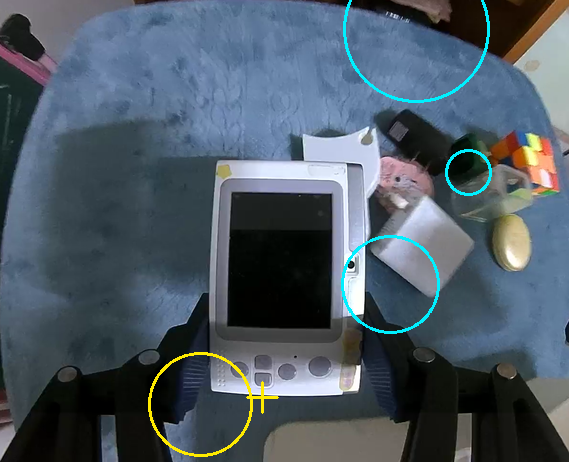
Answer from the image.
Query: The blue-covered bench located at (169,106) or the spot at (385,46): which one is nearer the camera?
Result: the blue-covered bench located at (169,106)
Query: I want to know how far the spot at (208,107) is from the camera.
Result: 23 centimeters
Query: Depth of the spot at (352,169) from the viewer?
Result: 10 centimeters
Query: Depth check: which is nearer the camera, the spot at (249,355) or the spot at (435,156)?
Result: the spot at (249,355)
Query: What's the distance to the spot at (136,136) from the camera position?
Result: 22 centimeters
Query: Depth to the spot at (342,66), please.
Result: 25 centimeters
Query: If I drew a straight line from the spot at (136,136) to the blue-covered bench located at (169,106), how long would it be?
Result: 4 centimeters
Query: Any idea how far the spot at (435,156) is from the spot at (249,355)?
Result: 21 centimeters
